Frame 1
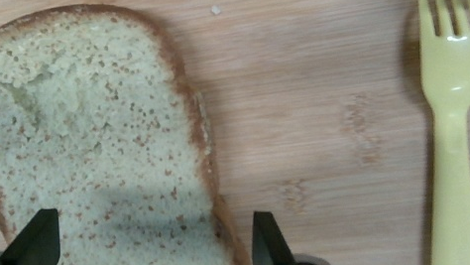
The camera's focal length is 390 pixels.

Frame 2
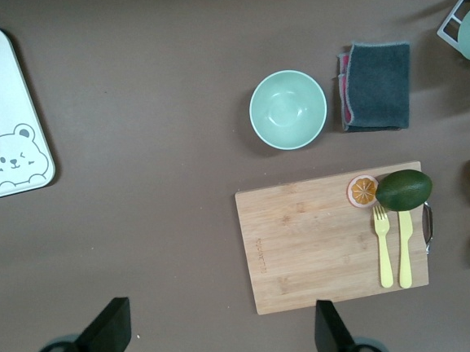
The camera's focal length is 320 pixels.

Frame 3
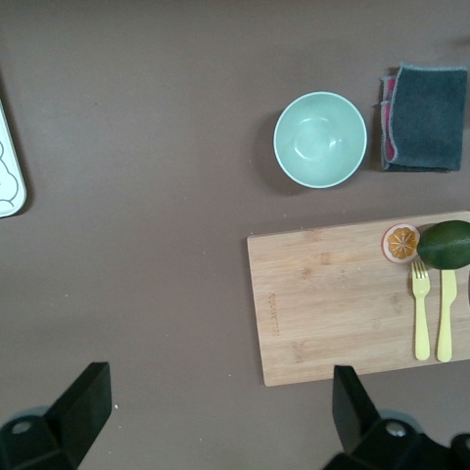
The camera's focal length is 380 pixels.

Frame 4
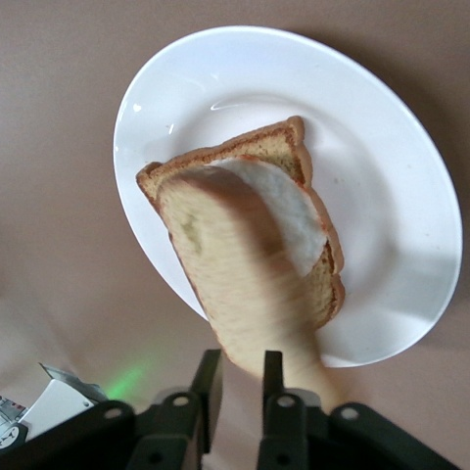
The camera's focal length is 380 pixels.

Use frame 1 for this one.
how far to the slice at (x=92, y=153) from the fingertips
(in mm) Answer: 43 millimetres.
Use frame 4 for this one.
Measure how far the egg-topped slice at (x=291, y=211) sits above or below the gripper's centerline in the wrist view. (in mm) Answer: Up: 68 millimetres.
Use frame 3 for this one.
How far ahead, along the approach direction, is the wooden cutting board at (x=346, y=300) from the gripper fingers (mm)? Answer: 393 millimetres.
